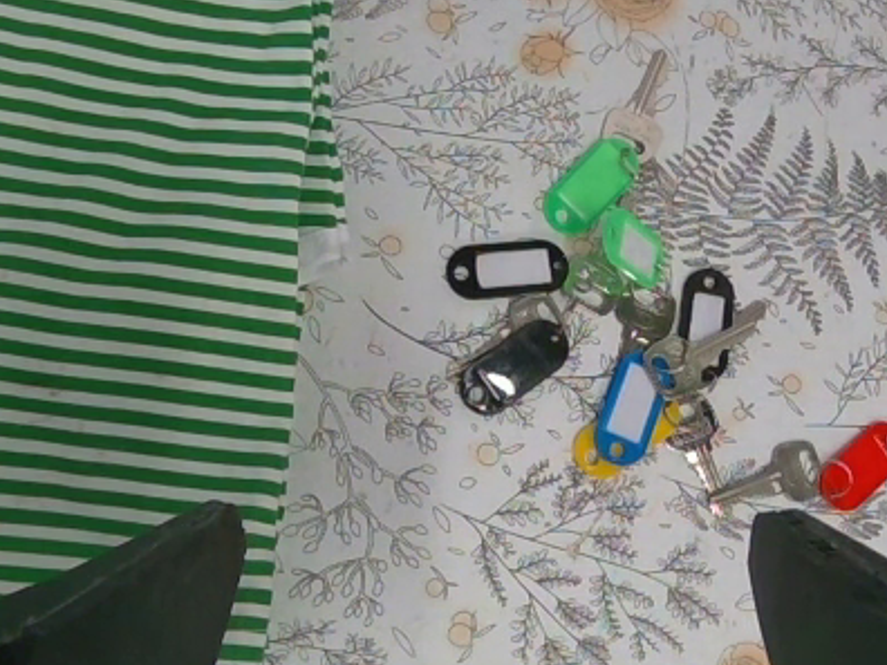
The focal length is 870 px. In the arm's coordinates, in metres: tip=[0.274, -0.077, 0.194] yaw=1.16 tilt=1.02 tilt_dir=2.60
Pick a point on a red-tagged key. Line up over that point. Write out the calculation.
Red-tagged key: pixel (870, 462)
Going straight down, the gripper lands at: (391, 532)
Gap right in the picture ≈ 0.200 m
Gap up in the picture ≈ 0.030 m
Picture right, in the arm's axes = (cos(yaw), sin(yaw)) = (cos(1.16), sin(1.16)) = (0.399, 0.917)
Picture up, in the arm's axes = (-sin(yaw), cos(yaw)) = (-0.917, 0.399)
Move = gap right × picture right + gap up × picture up = 0.200 × (0.399, 0.917) + 0.030 × (-0.917, 0.399) = (0.052, 0.195) m
Target = tip + move = (0.274, -0.077) + (0.052, 0.195) = (0.326, 0.118) m
Distance to move = √(0.052² + 0.195²) = 0.202 m
Already lined up (within 0.02 m)? 0.202 ≥ 0.02, so no
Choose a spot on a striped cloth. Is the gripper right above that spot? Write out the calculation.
Striped cloth: pixel (68, 166)
Going straight down, the gripper lands at: (391, 532)
Gap right in the picture ≈ -0.119 m
Gap up in the picture ≈ 0.127 m
Picture right, in the arm's axes = (cos(yaw), sin(yaw)) = (cos(1.16), sin(1.16)) = (0.399, 0.917)
Picture up, in the arm's axes = (-sin(yaw), cos(yaw)) = (-0.917, 0.399)
Move = gap right × picture right + gap up × picture up = -0.119 × (0.399, 0.917) + 0.127 × (-0.917, 0.399) = (-0.164, -0.058) m
Target = tip + move = (0.274, -0.077) + (-0.164, -0.058) = (0.110, -0.135) m
Distance to move = √((-0.164)² + (-0.058)²) = 0.174 m
Lined up (within 0.02 m)? 0.174 ≥ 0.02, so no
